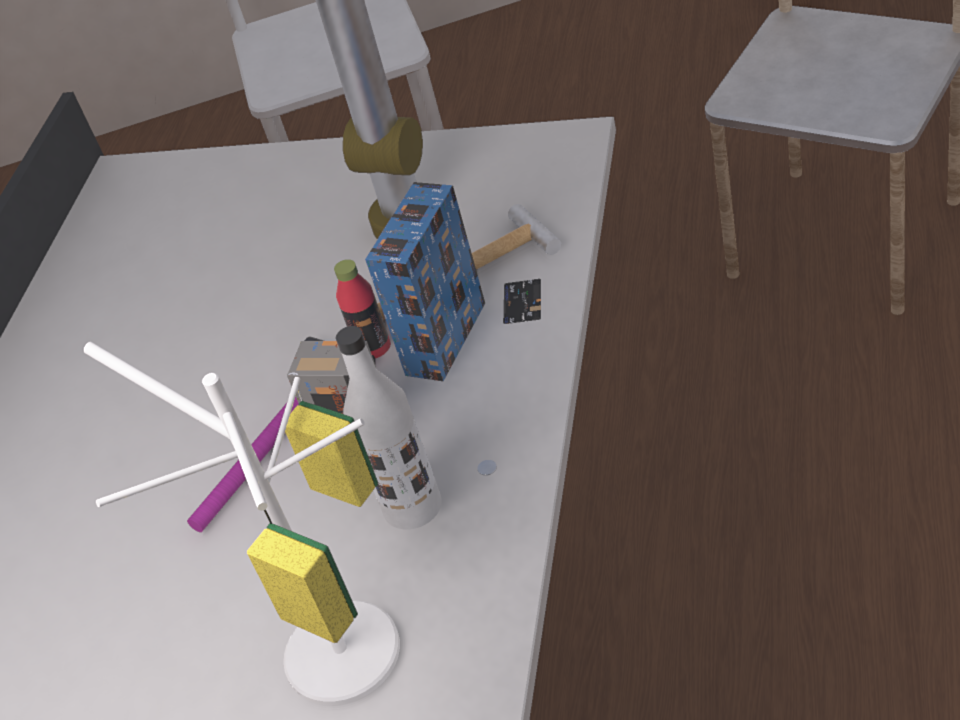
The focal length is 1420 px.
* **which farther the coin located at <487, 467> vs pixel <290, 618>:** coin located at <487, 467>
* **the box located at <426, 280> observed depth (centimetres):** 184
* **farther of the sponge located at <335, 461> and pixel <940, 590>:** pixel <940, 590>
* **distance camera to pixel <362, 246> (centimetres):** 218
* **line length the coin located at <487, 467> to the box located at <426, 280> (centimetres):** 26
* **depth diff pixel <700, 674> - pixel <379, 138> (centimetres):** 47
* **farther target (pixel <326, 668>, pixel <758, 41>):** pixel <758, 41>
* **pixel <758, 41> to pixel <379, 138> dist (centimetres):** 131
